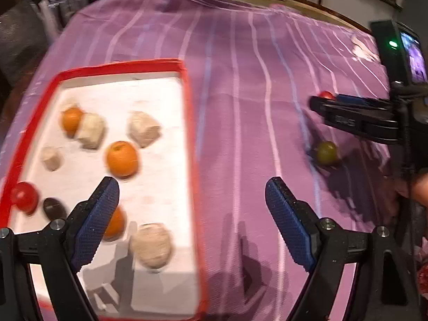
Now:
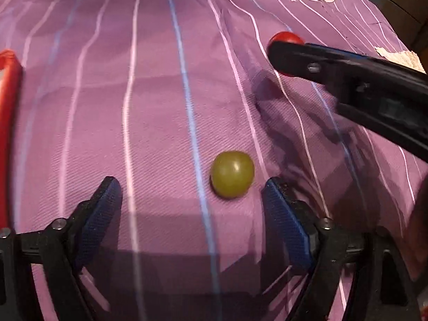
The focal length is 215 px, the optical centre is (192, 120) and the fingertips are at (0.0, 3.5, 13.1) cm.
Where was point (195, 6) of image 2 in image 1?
[296, 60]
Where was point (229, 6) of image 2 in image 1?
[317, 63]
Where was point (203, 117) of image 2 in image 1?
[309, 128]
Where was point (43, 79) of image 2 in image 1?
[205, 87]
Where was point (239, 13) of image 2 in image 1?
[324, 69]
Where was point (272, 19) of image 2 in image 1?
[343, 75]
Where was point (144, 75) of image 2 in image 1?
[274, 99]
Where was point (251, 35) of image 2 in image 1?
[331, 86]
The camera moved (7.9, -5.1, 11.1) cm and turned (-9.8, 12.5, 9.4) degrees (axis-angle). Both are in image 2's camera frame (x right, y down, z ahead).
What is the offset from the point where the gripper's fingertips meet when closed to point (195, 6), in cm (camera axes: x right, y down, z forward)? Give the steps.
Same point in image 1: (296, 60)
Lens distortion: too large to triangulate
Depth ~ 22.1 cm
Right of the camera ~ 0.3 cm
Down from the camera ~ -13.0 cm
From the fingertips = (right, down, depth) - fingertips = (0.3, -13.0, 22.1) - (0.0, 3.5, 13.1) = (0.3, -16.5, 9.0) cm
Between the fingers? no
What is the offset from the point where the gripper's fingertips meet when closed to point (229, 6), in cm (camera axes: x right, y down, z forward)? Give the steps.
Same point in image 1: (317, 63)
Lens distortion: too large to triangulate
Depth ~ 22.1 cm
Right of the camera ~ 4.2 cm
Down from the camera ~ -13.2 cm
From the fingertips = (right, down, depth) - fingertips = (4.2, -13.2, 22.1) - (0.0, 3.5, 13.1) = (4.2, -16.7, 9.0) cm
Between the fingers? no
